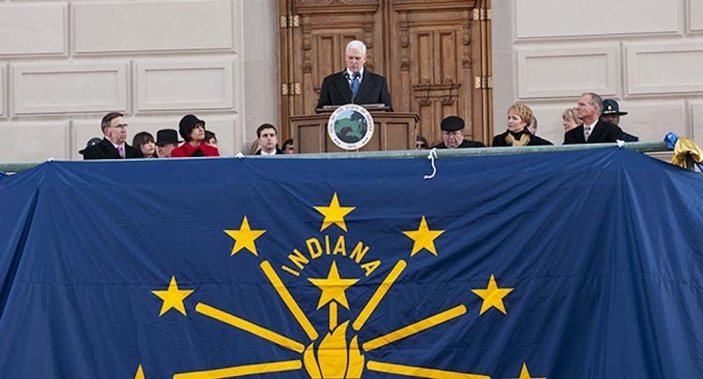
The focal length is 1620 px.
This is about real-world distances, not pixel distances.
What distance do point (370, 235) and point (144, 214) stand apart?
169cm

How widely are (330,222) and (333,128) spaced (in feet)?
6.14

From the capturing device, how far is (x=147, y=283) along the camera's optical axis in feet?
39.1

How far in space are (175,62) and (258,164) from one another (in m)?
6.94

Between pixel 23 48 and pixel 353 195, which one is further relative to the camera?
pixel 23 48

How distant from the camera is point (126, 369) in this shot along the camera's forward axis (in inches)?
463

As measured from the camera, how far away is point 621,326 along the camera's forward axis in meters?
11.4

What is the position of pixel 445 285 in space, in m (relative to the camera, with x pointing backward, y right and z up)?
(-11.73, 0.68, -0.70)

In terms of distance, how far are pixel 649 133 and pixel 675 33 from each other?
1177mm

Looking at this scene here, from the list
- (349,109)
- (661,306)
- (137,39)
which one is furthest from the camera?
(137,39)

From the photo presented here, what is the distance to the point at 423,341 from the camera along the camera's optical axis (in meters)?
11.6

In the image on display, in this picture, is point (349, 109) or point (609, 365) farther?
point (349, 109)

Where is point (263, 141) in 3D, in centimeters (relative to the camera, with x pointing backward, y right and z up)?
(-1677, -90, 49)

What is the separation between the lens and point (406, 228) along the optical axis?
1183 centimetres

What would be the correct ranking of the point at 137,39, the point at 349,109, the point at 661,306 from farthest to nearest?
the point at 137,39 > the point at 349,109 > the point at 661,306

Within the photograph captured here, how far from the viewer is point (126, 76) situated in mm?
18797

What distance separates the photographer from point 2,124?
18.9 meters

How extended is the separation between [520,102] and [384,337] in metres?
7.20

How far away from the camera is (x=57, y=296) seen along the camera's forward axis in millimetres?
11922

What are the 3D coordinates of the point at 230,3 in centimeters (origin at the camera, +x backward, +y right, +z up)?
(-1880, -140, 215)

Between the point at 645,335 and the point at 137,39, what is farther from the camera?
the point at 137,39

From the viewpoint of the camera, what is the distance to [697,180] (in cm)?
1190

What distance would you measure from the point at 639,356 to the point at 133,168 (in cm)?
398
